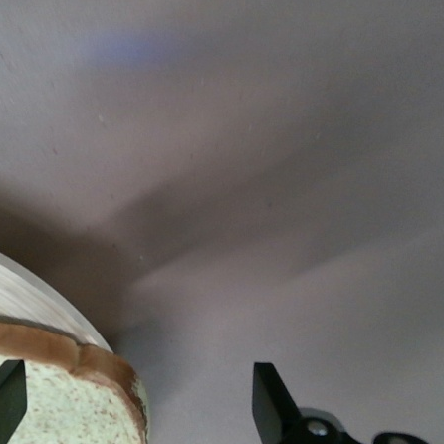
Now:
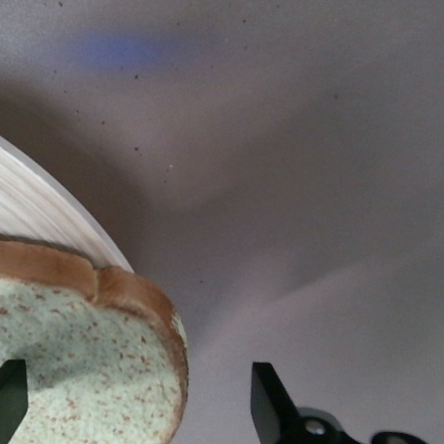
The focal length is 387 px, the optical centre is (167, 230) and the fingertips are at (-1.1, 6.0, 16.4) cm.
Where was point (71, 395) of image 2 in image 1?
[60, 438]
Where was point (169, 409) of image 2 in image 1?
out of view
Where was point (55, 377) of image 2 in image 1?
[48, 425]
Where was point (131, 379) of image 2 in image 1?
[103, 428]
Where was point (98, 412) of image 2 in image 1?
out of view
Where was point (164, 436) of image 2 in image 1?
out of view
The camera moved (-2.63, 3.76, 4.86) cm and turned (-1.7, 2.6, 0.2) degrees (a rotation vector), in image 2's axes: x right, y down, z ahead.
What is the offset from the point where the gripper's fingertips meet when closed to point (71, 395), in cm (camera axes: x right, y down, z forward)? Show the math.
In image 1: (60, 438)
Lens distortion: small, but the shift is too small to rely on once the turn is undone
Estimated depth ≈ 15.2 cm
Right of the camera = (x - centre x) × depth / focal length = (71 - 167) × 15.2 / 387 = -3.8 cm
Down from the camera = (y - centre y) × depth / focal length = (395 - 230) × 15.2 / 387 = 6.5 cm
Offset = (right, down, depth) - fingertips = (-3.8, 6.5, 15.2) - (-1.1, 6.0, 16.4) = (-2.7, 0.5, -1.2) cm
Is that point where the fingertips would close? maybe
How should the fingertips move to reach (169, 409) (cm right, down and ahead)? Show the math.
In image 1: out of view, so can't triangulate
Estimated depth ≈ 14.6 cm
Right of the camera = (x - centre x) × depth / focal length = (169 - 167) × 14.6 / 387 = 0.1 cm
Down from the camera = (y - centre y) × depth / focal length = (409 - 230) × 14.6 / 387 = 6.8 cm
Offset = (right, down, depth) - fingertips = (0.1, 6.8, 14.6) - (-1.1, 6.0, 16.4) = (1.2, 0.8, -1.8) cm
Is that point where the fingertips would close? yes
